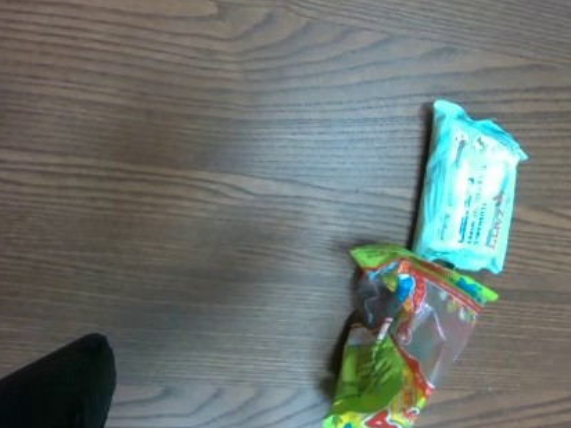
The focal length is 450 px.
<question>How far left or right of the fingertips is the packet located at (476, 154)? Answer in centimetres. A rough figure will do. Use signs: + is right.</question>
<answer>10</answer>
<question>How far away along the pointing direction is the packet located at (476, 154) from the gripper fingertips? Answer in centimetres. A rough figure will do.</question>
<answer>25</answer>
